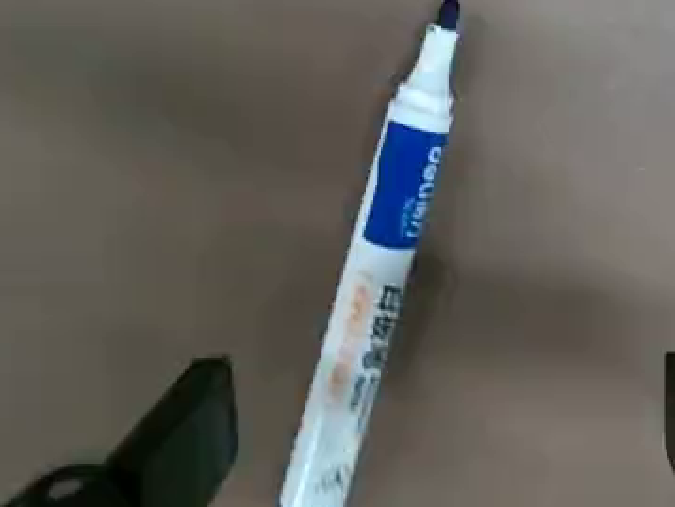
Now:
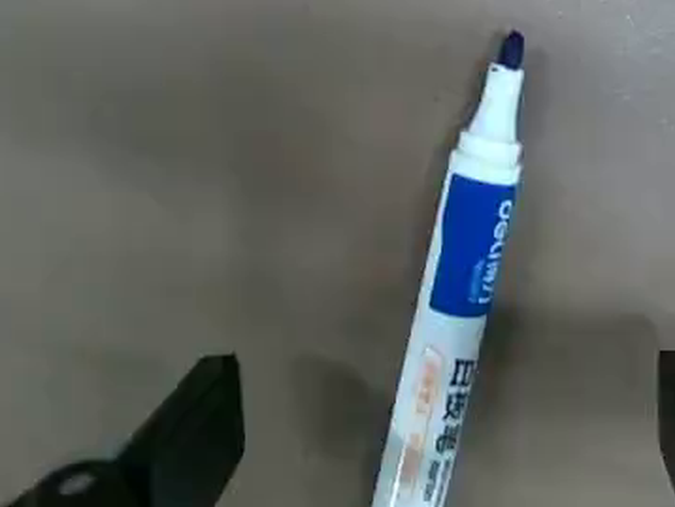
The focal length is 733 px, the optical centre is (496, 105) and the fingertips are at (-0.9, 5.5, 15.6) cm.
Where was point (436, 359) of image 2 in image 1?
[366, 284]
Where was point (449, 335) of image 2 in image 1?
[379, 264]
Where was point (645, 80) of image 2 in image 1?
[571, 52]
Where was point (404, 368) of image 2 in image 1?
[338, 294]
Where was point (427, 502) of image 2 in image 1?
[352, 413]
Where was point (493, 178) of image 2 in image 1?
[426, 126]
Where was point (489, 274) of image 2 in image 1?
[418, 211]
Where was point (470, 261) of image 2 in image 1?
[401, 199]
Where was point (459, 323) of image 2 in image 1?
[388, 254]
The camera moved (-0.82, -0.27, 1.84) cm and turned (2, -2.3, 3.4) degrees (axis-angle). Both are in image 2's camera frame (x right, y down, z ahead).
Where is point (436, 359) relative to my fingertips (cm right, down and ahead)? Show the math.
In image 1: (366, 284)
Lens distortion: small
Without the rotation = (366, 284) rotated by (-2, 2.3, -3.4) degrees = (407, 317)
Shift in y = 317 - 359 = -42 px
Pixels from centre = 317 - 105 = 212 px
Depth = (focal length * move down - pixels from centre * move ahead) / shift = (733 * (-0.27) - 212 * 1.84) / (-42) = (-197.91 - 390.08) / (-42) = -587.99 / (-42) = 14.0 cm
Right of the camera = (x - centre x) * depth / focal length = (436 - 496) * 14.0 / 733 = -1.1 cm
Down from the camera = (y - centre y) * depth / focal length = (359 - 105) * 14.0 / 733 = 4.9 cm
Offset = (right, down, depth) - fingertips = (-1.1, 4.9, 14.0) - (-0.9, 5.5, 15.6) = (-0.2, -0.6, -1.6) cm
Between the fingers? yes
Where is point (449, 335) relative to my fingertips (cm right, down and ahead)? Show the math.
In image 1: (379, 264)
Lens distortion: small
Without the rotation = (379, 264) rotated by (-2, 2.3, -3.4) degrees = (419, 296)
Shift in y = 296 - 335 = -39 px
Pixels from centre = 296 - 105 = 191 px
Depth = (focal length * move down - pixels from centre * move ahead) / shift = (733 * (-0.27) - 191 * 1.84) / (-39) = (-197.91 - 351.44) / (-39) = -549.35 / (-39) = 14.1 cm
Right of the camera = (x - centre x) * depth / focal length = (449 - 496) * 14.1 / 733 = -0.9 cm
Down from the camera = (y - centre y) * depth / focal length = (335 - 105) * 14.1 / 733 = 4.4 cm
Offset = (right, down, depth) - fingertips = (-0.9, 4.4, 14.1) - (-0.9, 5.5, 15.6) = (0.0, -1.1, -1.5) cm
Between the fingers? maybe
